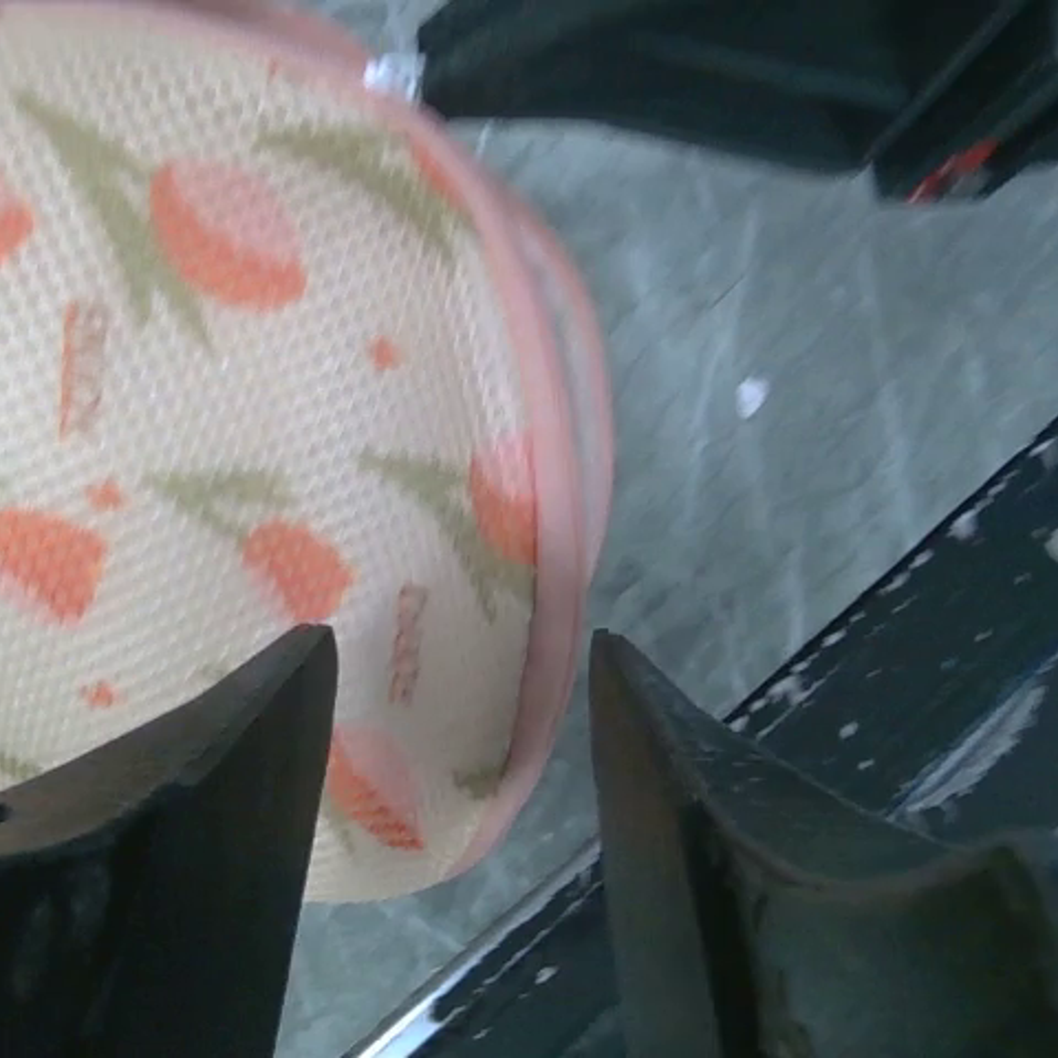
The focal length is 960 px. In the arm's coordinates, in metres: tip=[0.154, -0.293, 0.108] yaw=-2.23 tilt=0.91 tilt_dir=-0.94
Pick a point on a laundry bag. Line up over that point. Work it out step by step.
Laundry bag: pixel (84, 336)
Going straight down, the gripper lands at: (412, 623)
Offset right in the image ≈ -0.057 m
Offset up in the image ≈ 0.051 m
Image right, in the arm's axes = (cos(yaw), sin(yaw)) = (cos(-2.23), sin(-2.23)) = (-0.612, -0.790)
Image up, in the arm's axes = (-sin(yaw), cos(yaw)) = (0.790, -0.612)
Move = offset right · image right + offset up · image up = -0.057 · (-0.612, -0.790) + 0.051 · (0.790, -0.612) = (0.075, 0.014) m
Target = tip + move = (0.154, -0.293) + (0.075, 0.014) = (0.229, -0.279) m
Length of the move = √(0.075² + 0.014²) = 0.076 m
Lined up before moving (within 0.02 m)? 0.076 ≥ 0.02, so no
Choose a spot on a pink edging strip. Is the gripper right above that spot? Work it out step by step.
Pink edging strip: pixel (329, 60)
Going straight down, the gripper lands at: (412, 623)
Offset right in the image ≈ -0.018 m
Offset up in the image ≈ 0.098 m
Image right, in the arm's axes = (cos(yaw), sin(yaw)) = (cos(-2.23), sin(-2.23)) = (-0.612, -0.790)
Image up, in the arm's axes = (-sin(yaw), cos(yaw)) = (0.790, -0.612)
Move = offset right · image right + offset up · image up = -0.018 · (-0.612, -0.790) + 0.098 · (0.790, -0.612) = (0.088, -0.046) m
Target = tip + move = (0.154, -0.293) + (0.088, -0.046) = (0.242, -0.339) m
Length of the move = √(0.088² + (-0.046)²) = 0.099 m
Lined up (within 0.02 m)? 0.099 ≥ 0.02, so no
